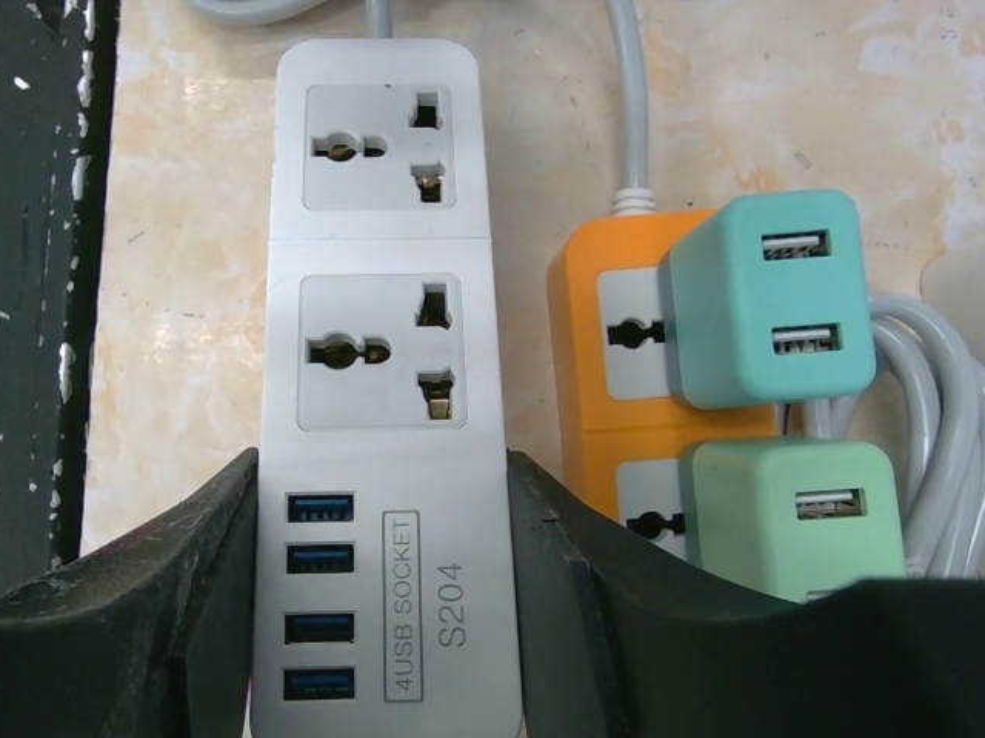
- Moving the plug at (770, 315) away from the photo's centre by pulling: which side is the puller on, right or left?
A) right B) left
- A
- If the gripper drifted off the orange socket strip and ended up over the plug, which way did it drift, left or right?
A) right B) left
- A
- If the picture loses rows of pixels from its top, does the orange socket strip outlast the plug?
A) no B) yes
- B
